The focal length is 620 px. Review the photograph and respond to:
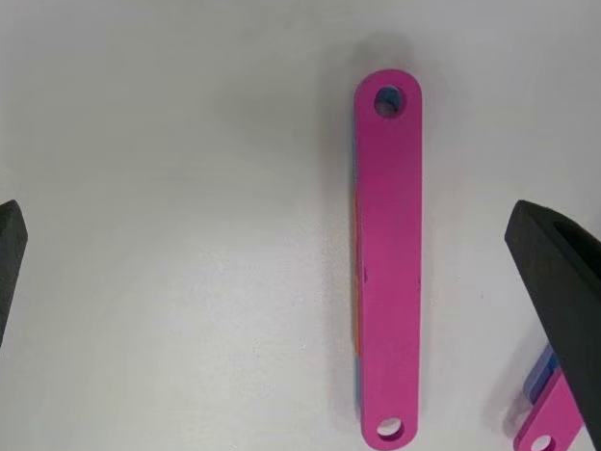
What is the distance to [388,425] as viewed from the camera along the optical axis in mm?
227

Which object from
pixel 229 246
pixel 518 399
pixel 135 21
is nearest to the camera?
pixel 135 21

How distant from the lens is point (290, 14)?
18.5 centimetres

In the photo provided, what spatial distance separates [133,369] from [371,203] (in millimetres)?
95

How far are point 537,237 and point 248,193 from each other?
9.9cm

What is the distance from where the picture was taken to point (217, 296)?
0.664ft

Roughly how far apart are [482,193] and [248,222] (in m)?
0.078

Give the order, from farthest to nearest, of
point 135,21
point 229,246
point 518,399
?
1. point 518,399
2. point 229,246
3. point 135,21

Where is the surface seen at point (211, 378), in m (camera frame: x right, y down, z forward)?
(-0.031, 0.053, 0.210)

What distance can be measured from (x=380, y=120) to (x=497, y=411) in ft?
0.400

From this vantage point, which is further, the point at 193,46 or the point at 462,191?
the point at 462,191

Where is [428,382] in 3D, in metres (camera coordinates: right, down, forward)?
(0.045, 0.056, 0.228)

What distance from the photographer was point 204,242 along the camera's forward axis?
19.7 centimetres

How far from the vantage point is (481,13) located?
19.7cm

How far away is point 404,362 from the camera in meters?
0.213

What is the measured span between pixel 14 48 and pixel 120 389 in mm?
114

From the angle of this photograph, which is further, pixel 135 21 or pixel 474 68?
pixel 474 68

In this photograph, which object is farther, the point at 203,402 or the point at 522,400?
the point at 522,400

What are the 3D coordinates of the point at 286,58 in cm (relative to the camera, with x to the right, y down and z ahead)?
(-0.5, -5.0, 18.8)

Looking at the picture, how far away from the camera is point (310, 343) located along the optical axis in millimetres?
214

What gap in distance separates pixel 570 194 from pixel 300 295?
0.317 ft

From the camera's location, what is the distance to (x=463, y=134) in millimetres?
206

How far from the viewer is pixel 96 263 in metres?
0.191
